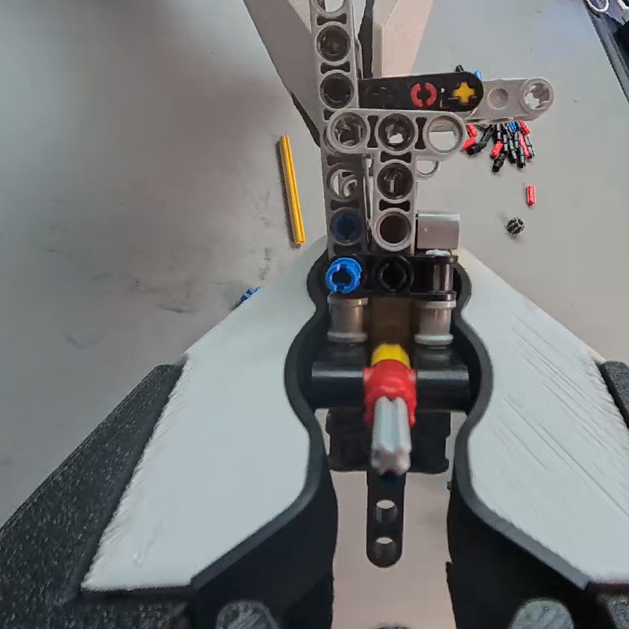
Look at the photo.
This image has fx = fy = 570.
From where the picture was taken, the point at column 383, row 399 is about 91 mm away.
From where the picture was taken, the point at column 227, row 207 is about 236 mm away.
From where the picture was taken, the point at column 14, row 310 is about 184 mm away.
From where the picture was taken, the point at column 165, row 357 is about 197 mm away.
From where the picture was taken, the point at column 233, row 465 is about 79 mm away.
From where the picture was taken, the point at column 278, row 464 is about 79 mm away.
